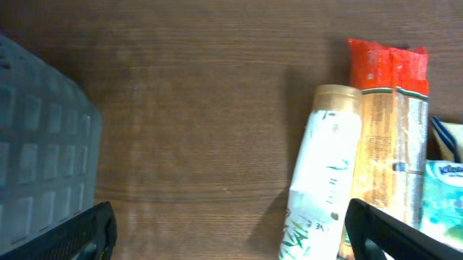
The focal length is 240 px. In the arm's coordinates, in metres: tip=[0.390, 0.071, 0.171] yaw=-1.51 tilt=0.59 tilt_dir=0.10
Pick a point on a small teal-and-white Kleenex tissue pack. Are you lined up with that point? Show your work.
Small teal-and-white Kleenex tissue pack: pixel (443, 191)
Going straight down, the gripper lands at: (235, 179)
Offset right in the picture ≈ 0.204 m
Offset up in the picture ≈ -0.006 m
Picture right, in the arm's axes = (cos(yaw), sin(yaw)) = (cos(-1.51), sin(-1.51)) = (0.061, -0.998)
Picture up, in the arm's axes = (-sin(yaw), cos(yaw)) = (0.998, 0.061)
Move = offset right × picture right + offset up × picture up = 0.204 × (0.061, -0.998) + (-0.006) × (0.998, 0.061) = (0.006, -0.204) m
Target = tip + move = (0.390, 0.071) + (0.006, -0.204) = (0.396, -0.133) m
Distance to move = √(0.006² + (-0.204)²) = 0.204 m
Lined up (within 0.02 m)? 0.204 ≥ 0.02, so no
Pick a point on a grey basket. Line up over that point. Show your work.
Grey basket: pixel (51, 118)
Going straight down, the gripper lands at: (235, 179)
Offset right in the picture ≈ -0.142 m
Offset up in the picture ≈ 0.054 m
Picture right, in the arm's axes = (cos(yaw), sin(yaw)) = (cos(-1.51), sin(-1.51)) = (0.061, -0.998)
Picture up, in the arm's axes = (-sin(yaw), cos(yaw)) = (0.998, 0.061)
Move = offset right × picture right + offset up × picture up = -0.142 × (0.061, -0.998) + 0.054 × (0.998, 0.061) = (0.045, 0.145) m
Target = tip + move = (0.390, 0.071) + (0.045, 0.145) = (0.435, 0.216) m
Distance to move = √(0.045² + 0.145²) = 0.152 m
Lined up before the move (within 0.02 m)? 0.152 ≥ 0.02, so no
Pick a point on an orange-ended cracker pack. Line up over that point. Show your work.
Orange-ended cracker pack: pixel (388, 73)
Going straight down, the gripper lands at: (235, 179)
Offset right in the picture ≈ 0.159 m
Offset up in the picture ≈ 0.114 m
Picture right, in the arm's axes = (cos(yaw), sin(yaw)) = (cos(-1.51), sin(-1.51)) = (0.061, -0.998)
Picture up, in the arm's axes = (-sin(yaw), cos(yaw)) = (0.998, 0.061)
Move = offset right × picture right + offset up × picture up = 0.159 × (0.061, -0.998) + 0.114 × (0.998, 0.061) = (0.123, -0.152) m
Target = tip + move = (0.390, 0.071) + (0.123, -0.152) = (0.513, -0.081) m
Distance to move = √(0.123² + (-0.152)²) = 0.196 m
Lined up before the move (within 0.02 m)? 0.196 ≥ 0.02, so no
